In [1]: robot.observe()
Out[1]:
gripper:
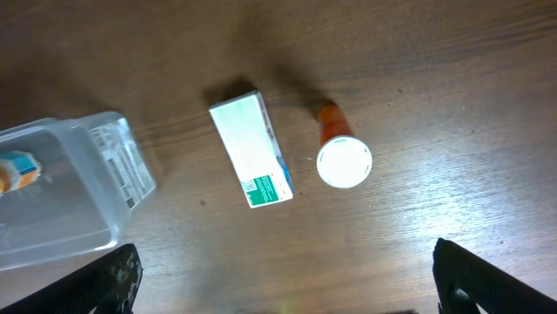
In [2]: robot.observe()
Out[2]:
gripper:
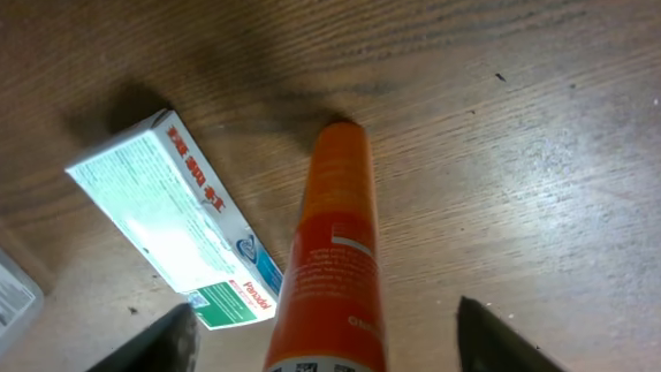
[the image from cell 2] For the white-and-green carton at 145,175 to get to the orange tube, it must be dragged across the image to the right.
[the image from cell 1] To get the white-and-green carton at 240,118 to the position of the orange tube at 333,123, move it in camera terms 8 centimetres to the right, 1 centimetre down and 6 centimetres back.
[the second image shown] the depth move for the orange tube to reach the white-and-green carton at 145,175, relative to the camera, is farther
